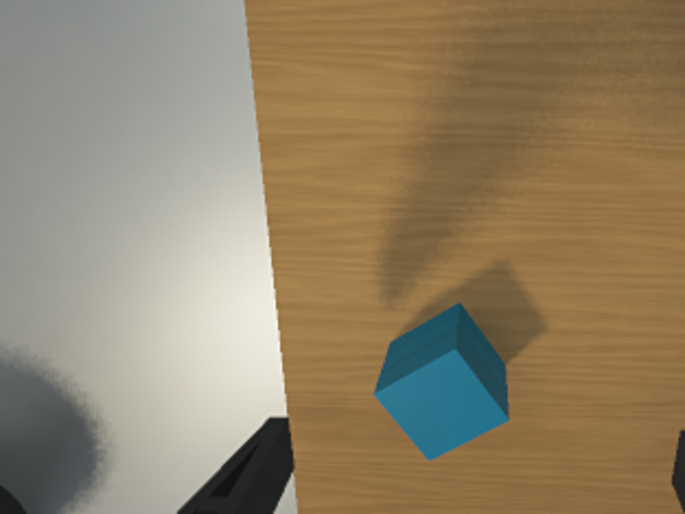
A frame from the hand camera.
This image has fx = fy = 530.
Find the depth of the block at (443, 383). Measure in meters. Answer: 0.145
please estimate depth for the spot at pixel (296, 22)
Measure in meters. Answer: 0.146
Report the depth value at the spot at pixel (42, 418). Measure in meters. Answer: 0.226
